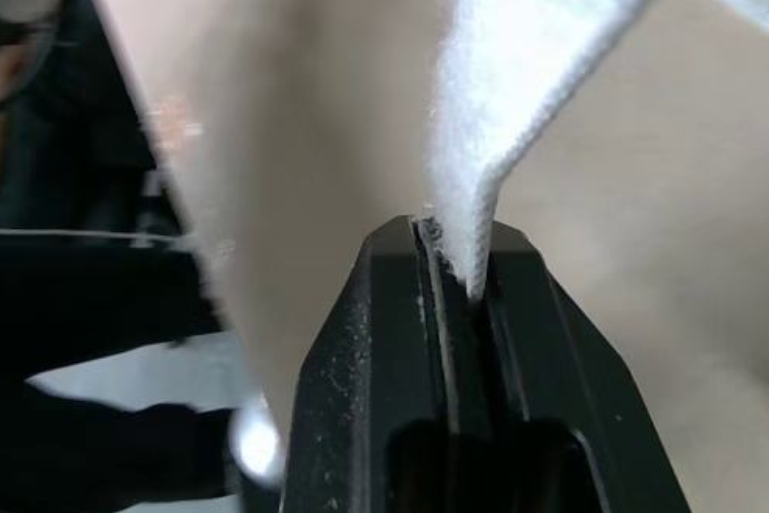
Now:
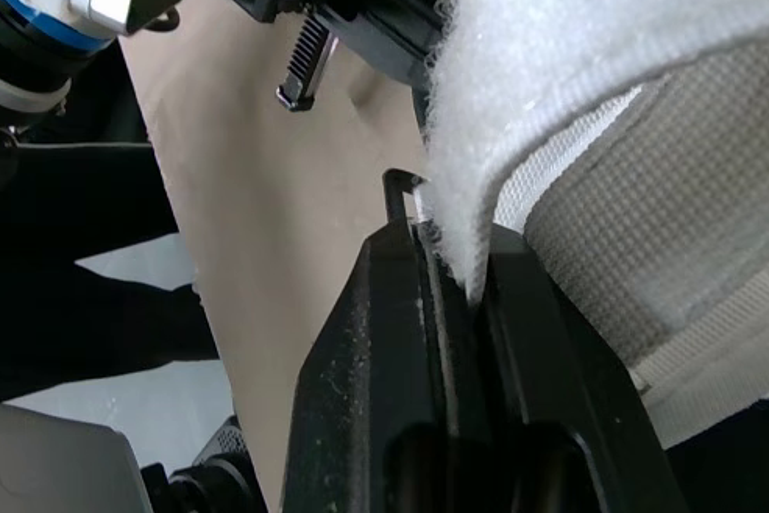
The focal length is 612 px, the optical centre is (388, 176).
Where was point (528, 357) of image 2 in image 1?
on the gripper
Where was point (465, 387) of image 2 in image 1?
on the gripper
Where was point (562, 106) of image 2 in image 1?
moved
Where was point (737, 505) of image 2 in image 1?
out of view
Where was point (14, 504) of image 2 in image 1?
out of view
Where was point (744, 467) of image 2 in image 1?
out of view
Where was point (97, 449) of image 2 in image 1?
out of view
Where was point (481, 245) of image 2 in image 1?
on the gripper
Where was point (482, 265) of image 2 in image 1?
on the gripper
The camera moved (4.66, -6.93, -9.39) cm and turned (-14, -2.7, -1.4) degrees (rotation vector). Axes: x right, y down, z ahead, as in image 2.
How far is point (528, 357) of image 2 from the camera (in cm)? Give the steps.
Same point in image 1: it moves with the camera, so can't triangulate
Estimated depth ≈ 6.0 cm
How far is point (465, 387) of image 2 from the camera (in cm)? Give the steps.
Same point in image 1: it moves with the camera, so can't triangulate
Estimated depth ≈ 6.0 cm
